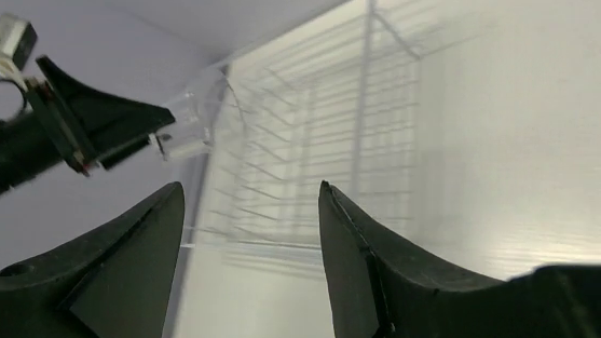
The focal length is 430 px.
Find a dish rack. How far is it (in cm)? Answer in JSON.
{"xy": [322, 100], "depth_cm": 65.9}
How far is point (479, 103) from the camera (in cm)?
44.9
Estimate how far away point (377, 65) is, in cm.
58.8
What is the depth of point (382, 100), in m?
0.560
